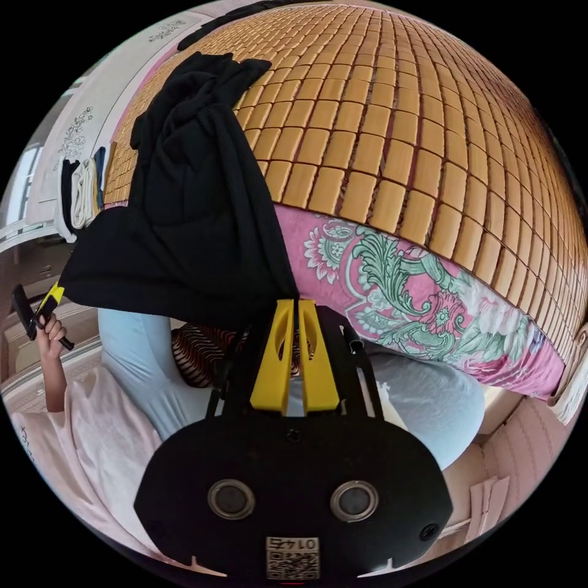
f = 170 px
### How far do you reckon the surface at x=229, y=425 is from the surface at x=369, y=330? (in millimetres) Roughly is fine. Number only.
124

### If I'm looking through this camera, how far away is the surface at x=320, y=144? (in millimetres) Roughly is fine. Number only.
98

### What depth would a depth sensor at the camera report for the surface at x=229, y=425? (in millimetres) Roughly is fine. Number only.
45

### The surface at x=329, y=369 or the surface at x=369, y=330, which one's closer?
surface at x=329, y=369

